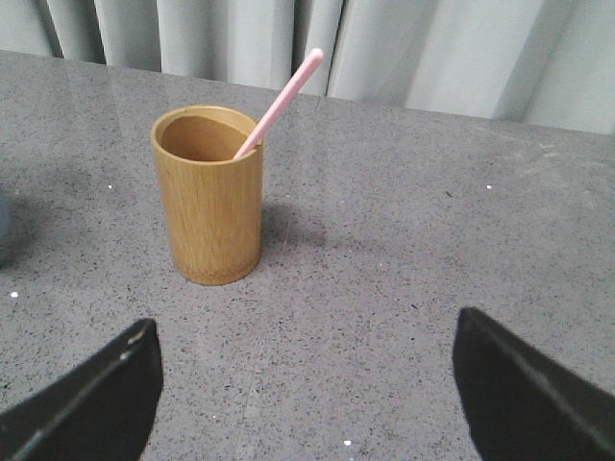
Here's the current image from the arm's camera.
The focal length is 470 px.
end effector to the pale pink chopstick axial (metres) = 0.213
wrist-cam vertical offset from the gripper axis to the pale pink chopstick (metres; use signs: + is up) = +0.035
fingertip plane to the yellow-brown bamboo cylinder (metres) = 0.222
